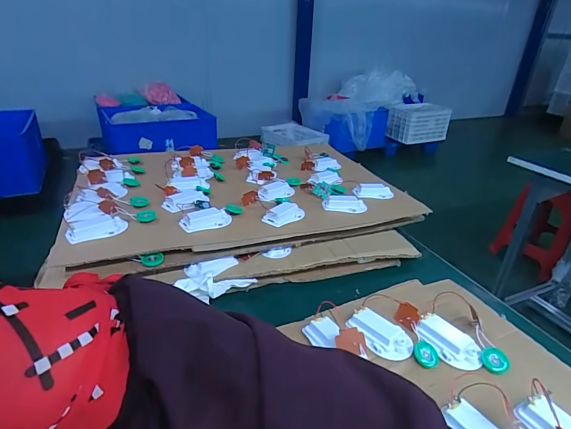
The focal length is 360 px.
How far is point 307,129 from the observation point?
9.385ft

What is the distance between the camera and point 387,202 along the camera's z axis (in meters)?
0.70

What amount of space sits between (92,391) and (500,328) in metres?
0.51

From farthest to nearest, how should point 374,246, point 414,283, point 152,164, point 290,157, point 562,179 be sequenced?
point 562,179
point 290,157
point 152,164
point 374,246
point 414,283

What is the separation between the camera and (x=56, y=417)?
0.18 meters

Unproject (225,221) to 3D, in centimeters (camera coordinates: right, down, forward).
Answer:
(-9.4, 1.1, 56.4)

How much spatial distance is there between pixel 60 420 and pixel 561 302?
1.93 m

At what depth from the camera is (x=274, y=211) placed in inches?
22.83

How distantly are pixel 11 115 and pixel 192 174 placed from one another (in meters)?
1.78

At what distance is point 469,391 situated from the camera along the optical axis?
393 millimetres

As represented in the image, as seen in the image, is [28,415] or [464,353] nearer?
[28,415]

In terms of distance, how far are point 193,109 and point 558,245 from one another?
7.140 feet

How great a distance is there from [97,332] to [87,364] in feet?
0.06

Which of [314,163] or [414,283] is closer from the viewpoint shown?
[414,283]

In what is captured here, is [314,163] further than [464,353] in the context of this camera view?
Yes

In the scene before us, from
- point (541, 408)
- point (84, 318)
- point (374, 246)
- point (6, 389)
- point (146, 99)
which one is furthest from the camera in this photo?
point (146, 99)

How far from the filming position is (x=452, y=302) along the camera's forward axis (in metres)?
0.48

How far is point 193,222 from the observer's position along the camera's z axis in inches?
21.17

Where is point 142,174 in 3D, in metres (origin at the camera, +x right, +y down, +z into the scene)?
(-0.284, -0.079, 0.713)

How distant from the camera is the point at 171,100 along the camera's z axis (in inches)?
97.42

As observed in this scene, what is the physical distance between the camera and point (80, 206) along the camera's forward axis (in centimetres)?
54.5

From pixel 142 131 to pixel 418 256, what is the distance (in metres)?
1.99

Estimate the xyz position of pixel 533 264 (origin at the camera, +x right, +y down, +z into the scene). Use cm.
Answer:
(132.3, 26.6, 191.8)
